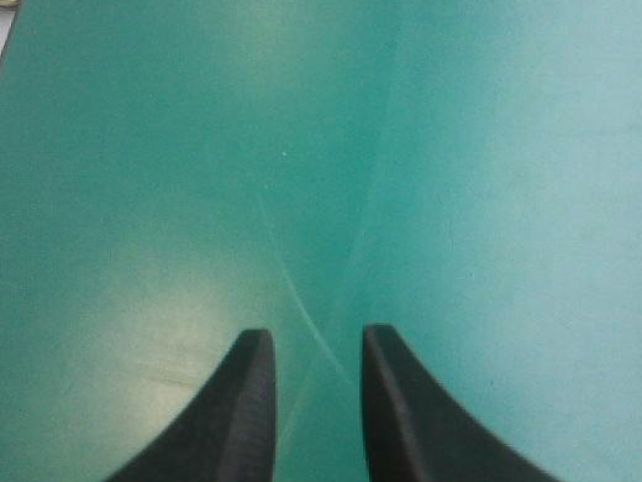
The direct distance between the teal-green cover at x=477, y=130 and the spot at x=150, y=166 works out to 13.4 centimeters.
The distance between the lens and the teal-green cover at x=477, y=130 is 24.0 centimeters.
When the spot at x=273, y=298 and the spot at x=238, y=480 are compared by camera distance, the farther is the spot at x=273, y=298.
